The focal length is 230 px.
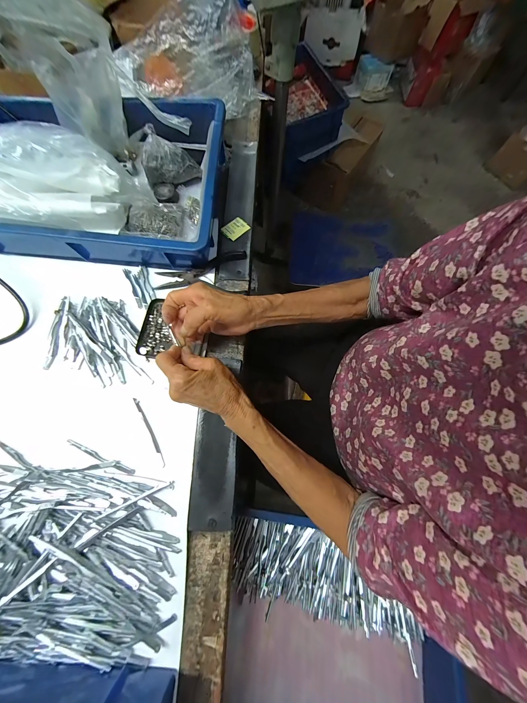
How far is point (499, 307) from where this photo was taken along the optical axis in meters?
0.187

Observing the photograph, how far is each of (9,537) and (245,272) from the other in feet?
1.507

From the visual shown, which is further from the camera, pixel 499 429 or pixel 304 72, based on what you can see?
pixel 304 72

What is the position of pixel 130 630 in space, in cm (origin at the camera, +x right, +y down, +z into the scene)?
(-14.5, 30.4, 25.3)

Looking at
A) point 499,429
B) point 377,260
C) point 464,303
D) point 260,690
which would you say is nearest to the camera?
point 499,429

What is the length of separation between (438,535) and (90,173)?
0.605 metres

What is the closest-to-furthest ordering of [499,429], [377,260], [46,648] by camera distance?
[499,429]
[46,648]
[377,260]

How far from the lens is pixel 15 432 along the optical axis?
1.062 feet

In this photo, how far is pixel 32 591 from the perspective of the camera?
0.258 meters

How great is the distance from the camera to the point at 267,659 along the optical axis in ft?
1.276

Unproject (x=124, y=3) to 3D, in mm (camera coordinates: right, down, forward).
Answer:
(-313, -781, 522)

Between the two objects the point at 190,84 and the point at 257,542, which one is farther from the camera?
the point at 190,84

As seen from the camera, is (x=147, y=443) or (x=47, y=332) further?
(x=47, y=332)

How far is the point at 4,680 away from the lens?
24.1 centimetres

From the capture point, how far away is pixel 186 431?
1.060ft

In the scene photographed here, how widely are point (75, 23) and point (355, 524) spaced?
1.080 metres

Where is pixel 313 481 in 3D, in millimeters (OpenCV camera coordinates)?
(57, 146, 262)

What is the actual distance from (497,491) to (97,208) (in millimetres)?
547

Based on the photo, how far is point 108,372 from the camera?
34.6 cm

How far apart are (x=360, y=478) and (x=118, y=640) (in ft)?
1.065

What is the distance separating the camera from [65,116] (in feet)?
1.218

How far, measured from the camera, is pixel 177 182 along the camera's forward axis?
42.1cm

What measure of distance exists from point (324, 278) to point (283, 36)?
0.732 meters
